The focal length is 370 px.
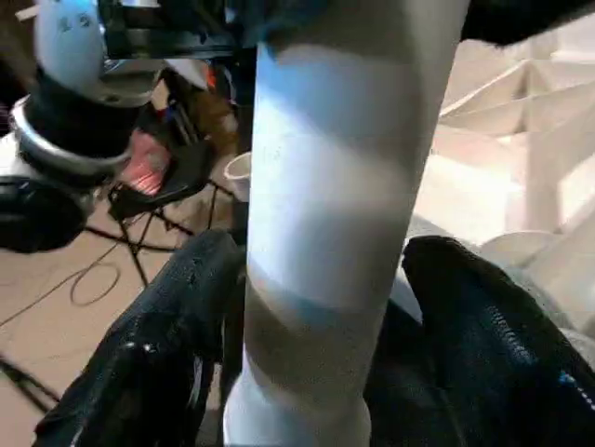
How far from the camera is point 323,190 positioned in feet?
0.251

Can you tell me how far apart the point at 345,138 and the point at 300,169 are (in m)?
0.011

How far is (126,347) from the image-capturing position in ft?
0.200

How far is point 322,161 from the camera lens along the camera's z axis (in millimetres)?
74

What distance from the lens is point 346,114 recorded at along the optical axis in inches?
2.76

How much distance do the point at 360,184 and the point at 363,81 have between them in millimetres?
20

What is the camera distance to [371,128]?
0.234 feet

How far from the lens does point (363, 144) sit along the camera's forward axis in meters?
0.072

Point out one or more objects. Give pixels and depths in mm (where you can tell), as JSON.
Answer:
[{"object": "leg", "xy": [335, 234], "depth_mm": 80}, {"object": "ribbed tabletop", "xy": [522, 159]}]

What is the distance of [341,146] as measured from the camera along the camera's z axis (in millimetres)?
73

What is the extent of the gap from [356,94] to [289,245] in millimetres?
35

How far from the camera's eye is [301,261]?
0.273ft

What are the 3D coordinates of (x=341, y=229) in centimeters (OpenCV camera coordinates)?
(1.0, 0.1, 7.9)

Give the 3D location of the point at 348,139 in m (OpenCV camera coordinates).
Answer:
(0.010, -0.017, 0.072)
